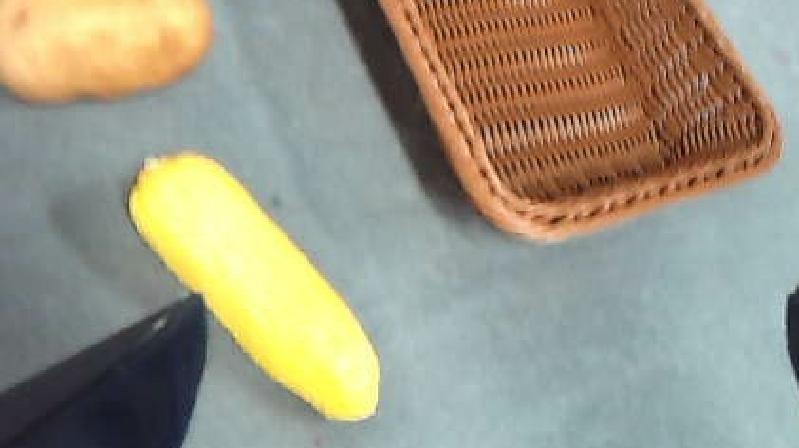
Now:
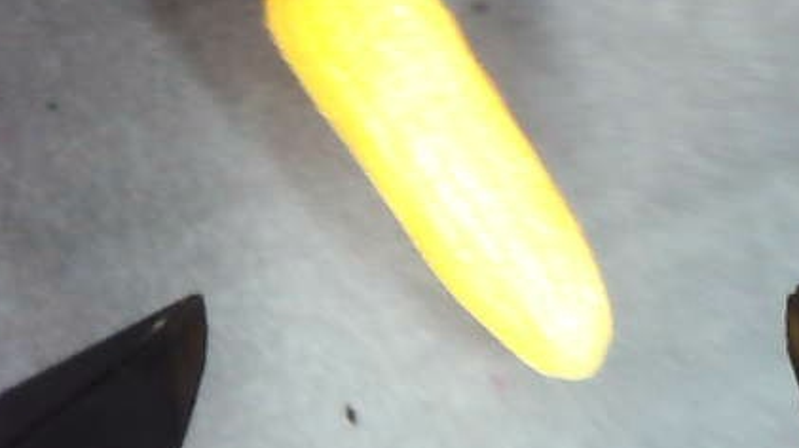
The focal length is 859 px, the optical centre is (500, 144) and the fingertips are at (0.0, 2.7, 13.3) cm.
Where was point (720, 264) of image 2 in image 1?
[467, 345]
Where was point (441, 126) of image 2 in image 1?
[245, 247]
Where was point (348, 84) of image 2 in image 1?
[183, 232]
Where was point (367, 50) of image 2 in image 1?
[193, 209]
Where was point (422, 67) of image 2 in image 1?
[230, 214]
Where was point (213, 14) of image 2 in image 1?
[97, 227]
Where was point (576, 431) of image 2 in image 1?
out of view
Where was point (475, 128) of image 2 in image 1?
[267, 247]
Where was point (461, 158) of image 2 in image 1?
[260, 265]
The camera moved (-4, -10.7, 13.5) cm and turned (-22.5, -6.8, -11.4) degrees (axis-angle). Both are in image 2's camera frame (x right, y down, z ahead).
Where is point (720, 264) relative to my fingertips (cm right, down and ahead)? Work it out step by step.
Same point in image 1: (467, 345)
Lens distortion: small
Without the rotation = (467, 345) rotated by (22.5, 6.8, 11.4) degrees = (565, 5)
Parallax in y = 5 - 264 = -259 px
Pixels from centre = 5 - 144 = -139 px
Depth = (focal length * move down - pixels from centre * move ahead) / parallax = (859 * (-10.7) - (-139) * 13.5) / (-259) = (-9191.3 - (-1876.5)) / (-259) = -7314.8 / (-259) = 28.2 cm
Right of the camera = (x - centre x) * depth / focal length = (720 - 500) * 28.2 / 859 = 7.2 cm
Down from the camera = (y - centre y) * depth / focal length = (264 - 144) * 28.2 / 859 = 3.9 cm
Offset = (right, down, depth) - fingertips = (7.2, 3.9, 28.2) - (0.0, 2.7, 13.3) = (7.2, 1.2, 14.9) cm
Would closing now pinch that exact spot? no
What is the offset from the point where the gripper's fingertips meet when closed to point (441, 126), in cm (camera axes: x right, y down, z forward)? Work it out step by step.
Same point in image 1: (245, 247)
Lens distortion: small
Without the rotation = (245, 247) rotated by (22.5, 6.8, 11.4) degrees = (364, -137)
Parallax in y = -137 - 126 = -263 px
Pixels from centre = -137 - 144 = -281 px
Depth = (focal length * move down - pixels from centre * move ahead) / parallax = (859 * (-10.7) - (-281) * 13.5) / (-263) = (-9191.3 - (-3793.5)) / (-263) = -5397.8 / (-263) = 20.5 cm
Right of the camera = (x - centre x) * depth / focal length = (441 - 500) * 20.5 / 859 = -1.4 cm
Down from the camera = (y - centre y) * depth / focal length = (126 - 144) * 20.5 / 859 = -0.4 cm
Offset = (right, down, depth) - fingertips = (-1.4, -0.4, 20.5) - (0.0, 2.7, 13.3) = (-1.4, -3.1, 7.2) cm
Would closing now pinch that exact spot? no
